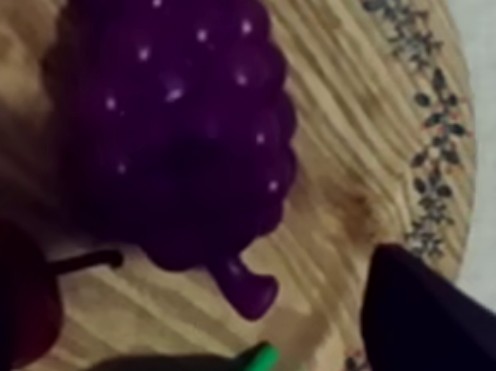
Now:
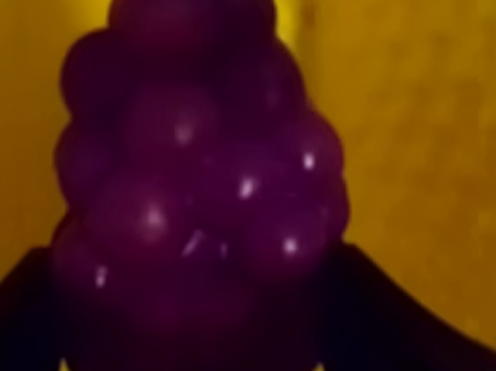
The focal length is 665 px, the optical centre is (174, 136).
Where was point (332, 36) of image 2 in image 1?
out of view
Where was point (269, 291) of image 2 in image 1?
out of view
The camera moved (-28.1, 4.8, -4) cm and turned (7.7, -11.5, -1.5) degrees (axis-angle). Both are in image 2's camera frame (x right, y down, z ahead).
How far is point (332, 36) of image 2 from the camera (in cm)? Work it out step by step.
Same point in image 1: out of view, so can't triangulate
Depth: about 25.0 cm
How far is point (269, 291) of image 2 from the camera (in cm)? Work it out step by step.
Same point in image 1: out of view, so can't triangulate
Depth: about 11.8 cm
